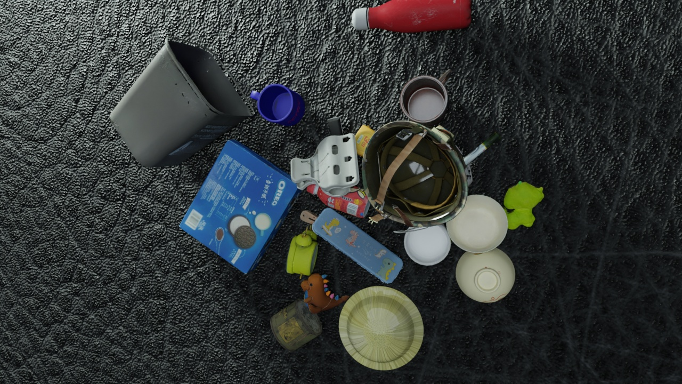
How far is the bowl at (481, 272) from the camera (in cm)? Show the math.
Edge pixels: (455, 275), (515, 275)
Actual span ≈ 11.9 cm
Apparent span = 515 - 455 = 60 px
Focal length ≈ 490 px
Distance from the camera = focal length * actual span / apparent span = 490 * 11.9 / 60 = 97.2 cm
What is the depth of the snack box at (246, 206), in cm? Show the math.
Edge pixels: (269, 161), (213, 252)
Actual span ≈ 23.9 cm
Apparent span = sqrt((269 - 213)^2 + (252 - 161)^2) = 107 px
Distance from the camera = focal length * actual span / apparent span = 490 * 23.9 / 107 = 109.4 cm
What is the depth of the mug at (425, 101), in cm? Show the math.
Edge pixels: (427, 75), (427, 126)
Actual span ≈ 10.1 cm
Apparent span = 126 - 75 = 51 px
Distance from the camera = focal length * actual span / apparent span = 490 * 10.1 / 51 = 97.0 cm
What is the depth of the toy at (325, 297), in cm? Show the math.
Edge pixels: (311, 274), (332, 308)
Actual span ≈ 8.7 cm
Apparent span = sqrt((332 - 311)^2 + (308 - 274)^2) = 40 px
Distance from the camera = focal length * actual span / apparent span = 490 * 8.7 / 40 = 106.6 cm
